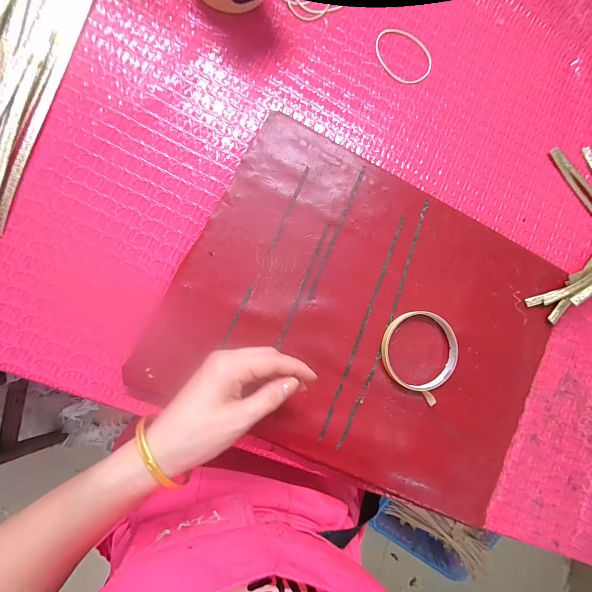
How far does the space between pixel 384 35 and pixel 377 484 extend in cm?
50.9

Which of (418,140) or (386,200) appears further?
(418,140)

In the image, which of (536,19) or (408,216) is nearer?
(408,216)

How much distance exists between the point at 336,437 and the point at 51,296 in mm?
311

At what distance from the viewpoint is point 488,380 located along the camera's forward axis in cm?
32.7

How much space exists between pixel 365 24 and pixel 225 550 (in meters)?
0.537

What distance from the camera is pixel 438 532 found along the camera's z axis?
0.863 m

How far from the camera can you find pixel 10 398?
30.38 inches

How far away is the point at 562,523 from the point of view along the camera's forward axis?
351mm

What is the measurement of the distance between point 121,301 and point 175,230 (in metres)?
0.088

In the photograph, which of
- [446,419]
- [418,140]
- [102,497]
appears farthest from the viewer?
[418,140]

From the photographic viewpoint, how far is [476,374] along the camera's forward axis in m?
0.326

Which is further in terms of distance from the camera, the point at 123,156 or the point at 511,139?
the point at 511,139

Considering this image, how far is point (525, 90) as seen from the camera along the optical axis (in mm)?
383

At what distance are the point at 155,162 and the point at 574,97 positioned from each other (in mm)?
540

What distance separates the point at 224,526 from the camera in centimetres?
24.1

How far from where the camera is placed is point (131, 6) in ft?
1.021

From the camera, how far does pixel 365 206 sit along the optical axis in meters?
0.315

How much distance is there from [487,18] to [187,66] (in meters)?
0.383

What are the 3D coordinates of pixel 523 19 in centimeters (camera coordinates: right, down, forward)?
(29.4, -35.7, 38.1)

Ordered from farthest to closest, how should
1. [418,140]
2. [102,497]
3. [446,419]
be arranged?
[418,140] → [446,419] → [102,497]

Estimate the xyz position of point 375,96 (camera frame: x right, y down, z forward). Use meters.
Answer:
(0.094, -0.235, 0.348)

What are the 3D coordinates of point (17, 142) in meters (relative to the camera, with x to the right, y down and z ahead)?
(-0.265, -0.146, 0.281)
